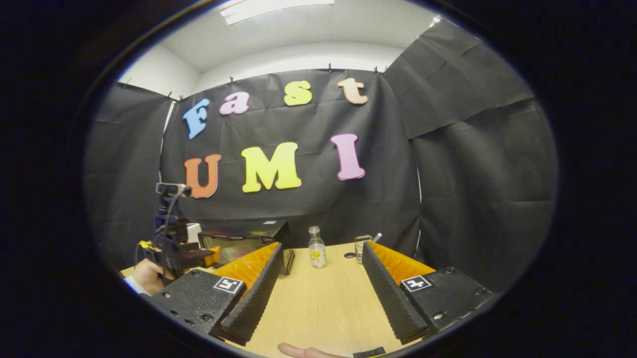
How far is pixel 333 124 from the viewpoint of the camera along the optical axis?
0.893 meters

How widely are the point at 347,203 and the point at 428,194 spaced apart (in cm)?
49.7

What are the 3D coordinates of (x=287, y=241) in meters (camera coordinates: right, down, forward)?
(-0.140, 0.289, 0.635)

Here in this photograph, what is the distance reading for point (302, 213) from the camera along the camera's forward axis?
867 millimetres

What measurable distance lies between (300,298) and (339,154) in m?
0.799

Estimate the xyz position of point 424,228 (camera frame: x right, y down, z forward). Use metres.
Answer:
(0.653, 0.327, 0.804)

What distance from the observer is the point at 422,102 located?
0.674m

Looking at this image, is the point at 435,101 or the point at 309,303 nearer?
the point at 309,303

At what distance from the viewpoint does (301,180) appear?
0.882 metres

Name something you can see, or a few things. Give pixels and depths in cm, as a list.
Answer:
- oven (239, 243): 47.8 cm

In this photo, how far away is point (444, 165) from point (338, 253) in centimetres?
73.7

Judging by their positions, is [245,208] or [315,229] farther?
[245,208]

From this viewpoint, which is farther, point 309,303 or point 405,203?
point 405,203

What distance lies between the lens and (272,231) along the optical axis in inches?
20.76

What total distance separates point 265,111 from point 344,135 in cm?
54.4

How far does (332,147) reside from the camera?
35.19 inches

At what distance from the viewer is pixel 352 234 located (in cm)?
87.0

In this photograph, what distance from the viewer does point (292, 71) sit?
91.4cm
